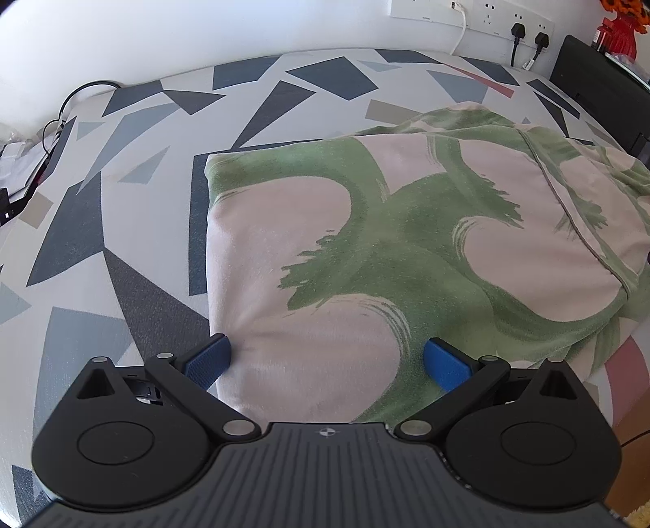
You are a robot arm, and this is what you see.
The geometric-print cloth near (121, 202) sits 22.1cm from the camera.
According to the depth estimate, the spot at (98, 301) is 17.1cm from the camera.
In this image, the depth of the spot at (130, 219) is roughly 20.9cm.
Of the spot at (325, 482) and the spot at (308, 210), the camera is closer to the spot at (325, 482).
